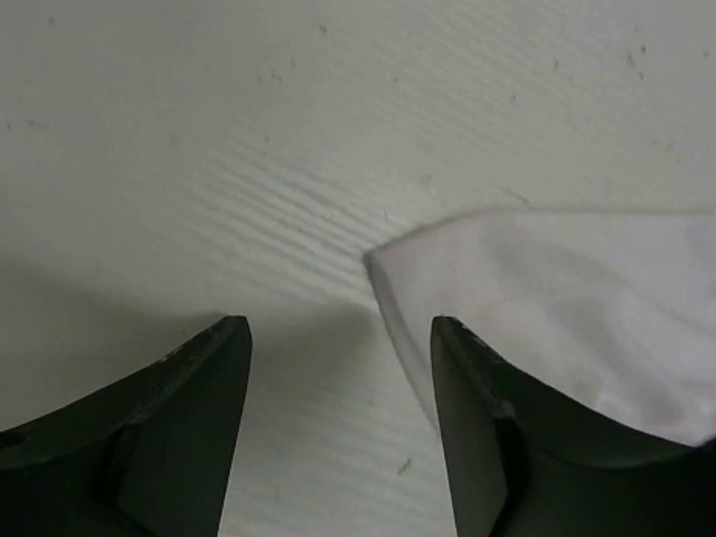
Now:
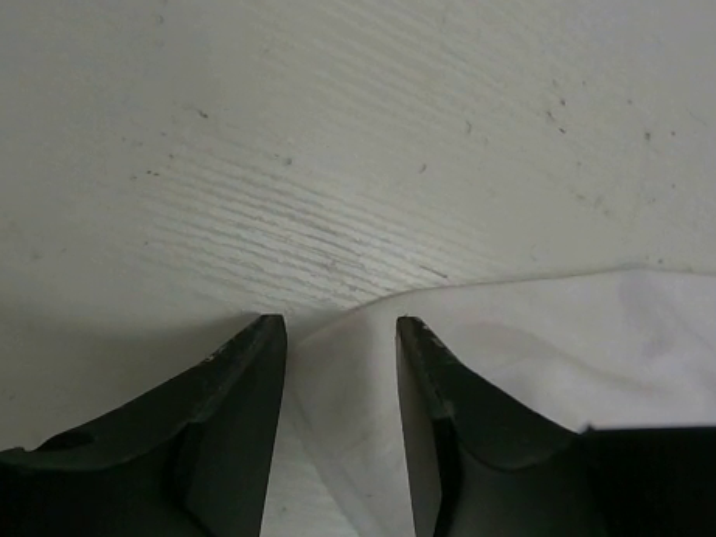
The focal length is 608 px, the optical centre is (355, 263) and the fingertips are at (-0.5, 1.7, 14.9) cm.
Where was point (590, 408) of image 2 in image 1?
[655, 338]
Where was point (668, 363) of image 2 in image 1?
out of view
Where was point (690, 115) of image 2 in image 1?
out of view
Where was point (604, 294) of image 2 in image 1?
[673, 234]
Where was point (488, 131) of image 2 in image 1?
[573, 69]
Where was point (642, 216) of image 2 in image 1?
[711, 165]
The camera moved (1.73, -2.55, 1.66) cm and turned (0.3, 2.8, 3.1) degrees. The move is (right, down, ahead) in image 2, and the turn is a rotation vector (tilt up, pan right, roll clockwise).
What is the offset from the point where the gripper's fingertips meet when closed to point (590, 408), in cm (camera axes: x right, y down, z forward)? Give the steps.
Same point in image 1: (655, 338)
Lens distortion: small
Corrected for the turn = (655, 338) rotated by (-0.3, -2.8, -3.1) degrees = (623, 324)
Disparity in y = 324 − 408 = -84 px
Pixels from centre = 324 − 263 = 61 px
Depth = (focal length × move down − pixels from centre × move ahead) ÷ disparity = (608 × (-2.55) − 61 × 1.66) ÷ (-84) = (-1550.4 − 101.26) ÷ (-84) = -1651.66 ÷ (-84) = 19.7 cm
Right of the camera = (x − centre x) × depth ÷ focal length = (590 − 355) × 19.7 ÷ 608 = 7.6 cm
Down from the camera = (y − centre y) × depth ÷ focal length = (408 − 263) × 19.7 ÷ 608 = 4.7 cm
Offset = (right, down, depth) − fingertips = (7.6, 4.7, 19.7) − (-0.5, 1.7, 14.9) = (8.1, 3.0, 4.8) cm
Between the fingers? no
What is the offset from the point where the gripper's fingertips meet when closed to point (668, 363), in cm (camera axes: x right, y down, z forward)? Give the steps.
Same point in image 1: out of view, so can't triangulate
Depth ≈ 21.6 cm
Right of the camera ≈ 11.3 cm
Down from the camera ≈ 3.6 cm
Offset = (right, down, depth) − fingertips = (11.3, 3.6, 21.6) − (-0.5, 1.7, 14.9) = (11.8, 1.9, 6.7) cm
Between the fingers? no
